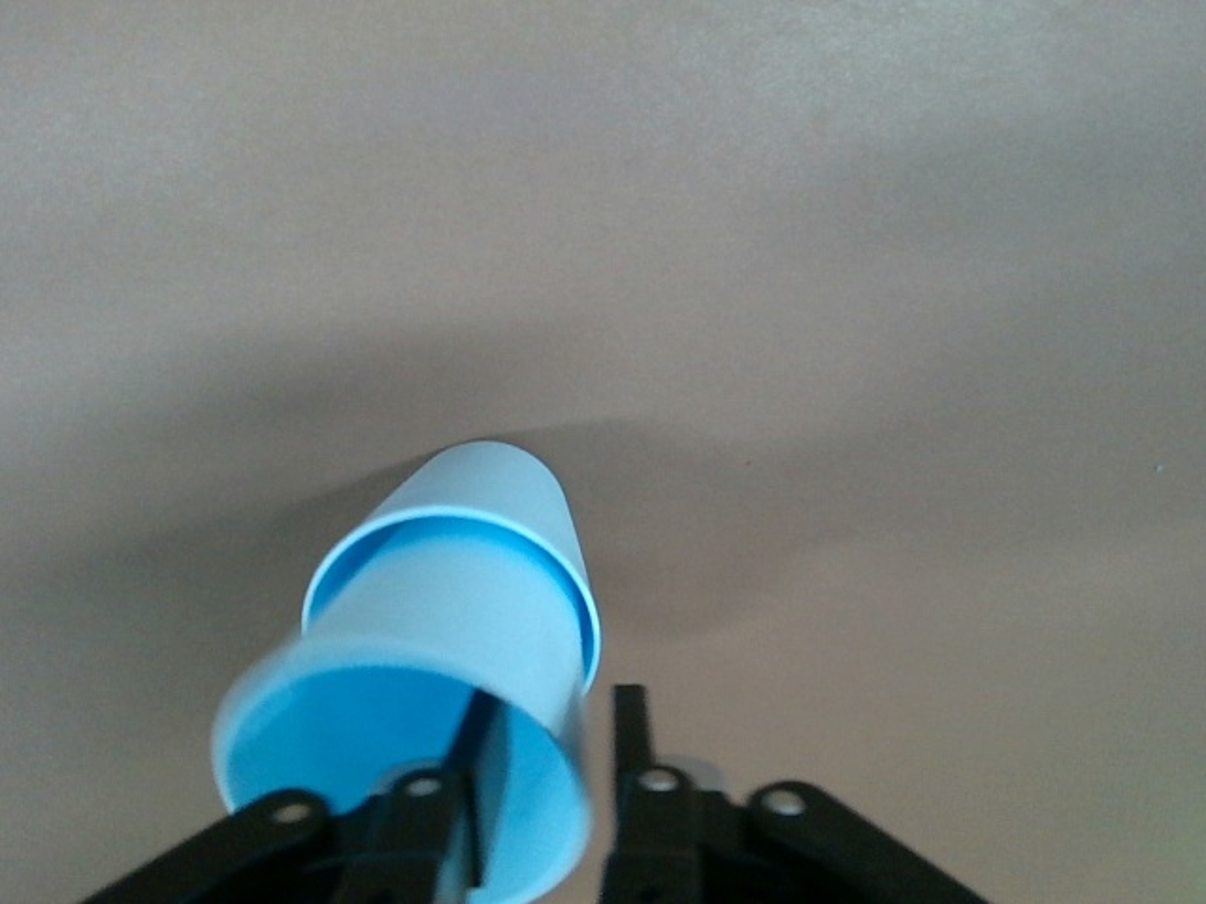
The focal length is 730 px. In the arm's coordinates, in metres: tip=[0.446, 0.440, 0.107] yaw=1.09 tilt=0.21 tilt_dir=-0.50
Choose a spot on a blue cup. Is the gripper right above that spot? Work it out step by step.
Blue cup: at (455, 594)
Going straight down, the gripper lands at: (559, 720)
Offset right in the picture: about -0.022 m
Offset up in the picture: about 0.033 m
Picture right, in the arm's axes = (cos(yaw), sin(yaw)) = (cos(1.09), sin(1.09)) = (0.462, 0.887)
Picture up, in the arm's axes = (-sin(yaw), cos(yaw)) = (-0.887, 0.462)
Move = offset right * picture right + offset up * picture up = -0.022 * (0.462, 0.887) + 0.033 * (-0.887, 0.462) = (-0.039, -0.004) m
Goal = tip + move = (0.446, 0.440) + (-0.039, -0.004) = (0.407, 0.436) m
Length of the move = sqrt((-0.039)^2 + (-0.004)^2) = 0.039 m
Lined up (within 0.02 m)? 0.039 >= 0.02, so no
